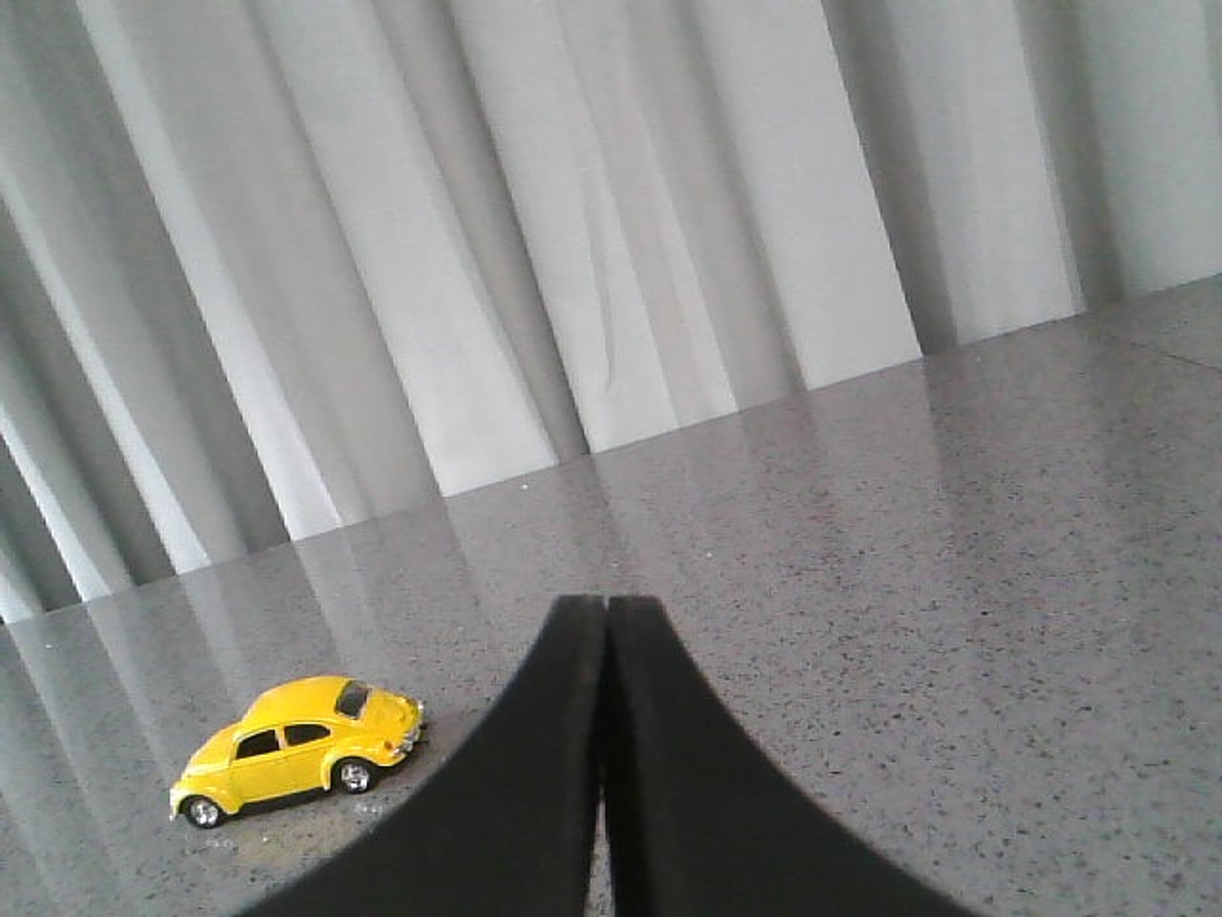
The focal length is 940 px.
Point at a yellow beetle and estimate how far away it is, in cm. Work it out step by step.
Position in the image: (325, 730)
Edges: (183, 770), (423, 714)
Apparent size = sqrt((423 - 183)^2 + (770 - 714)^2) = 246 px
Physical size ≈ 10.2 cm
Depth = focal length * physical size / apparent size = 940 * 10.2 / 246 = 39.0 cm
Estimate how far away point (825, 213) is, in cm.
72.0
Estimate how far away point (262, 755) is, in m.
0.399
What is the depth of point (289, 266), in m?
0.759
